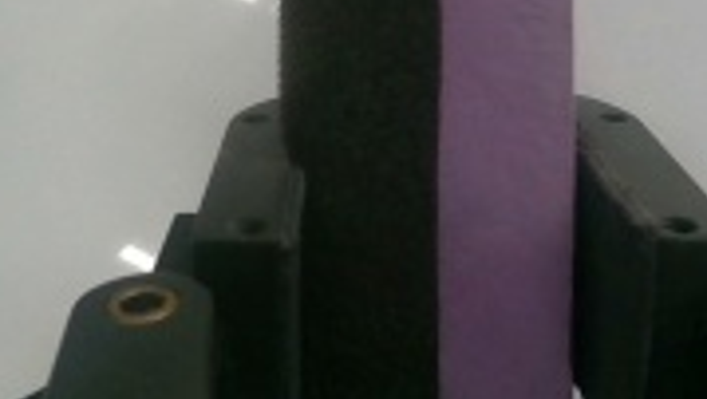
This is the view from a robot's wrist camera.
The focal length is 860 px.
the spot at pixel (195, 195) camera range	8.0 inches
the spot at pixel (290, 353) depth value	3.1 inches
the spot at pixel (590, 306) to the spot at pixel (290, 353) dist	1.2 inches
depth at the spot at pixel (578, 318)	3.6 inches
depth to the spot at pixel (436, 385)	3.6 inches
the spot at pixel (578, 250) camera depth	3.5 inches
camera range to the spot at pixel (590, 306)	3.5 inches
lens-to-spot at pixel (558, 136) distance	3.4 inches
